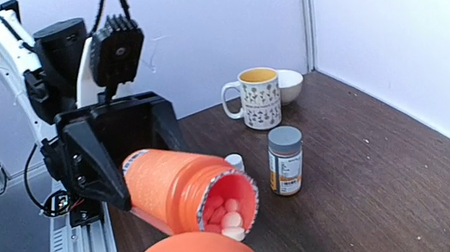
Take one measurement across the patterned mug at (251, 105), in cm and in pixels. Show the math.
Actual size ≈ 13.6 cm
Opposite edges: (247, 69), (254, 129)
Size in pixels = √((254 - 247)² + (129 - 69)²) = 60 px
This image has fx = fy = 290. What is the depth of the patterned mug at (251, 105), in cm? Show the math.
Distance = focal length · actual size / size in pixels = 290 · 13.6 / 60 = 65.7 cm
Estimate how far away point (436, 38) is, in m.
0.433
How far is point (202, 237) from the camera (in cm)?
8.8
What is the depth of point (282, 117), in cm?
66.7
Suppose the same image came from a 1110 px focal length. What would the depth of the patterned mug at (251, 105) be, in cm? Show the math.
Distance = focal length · actual size / size in pixels = 1110 · 13.6 / 60 = 251.6 cm
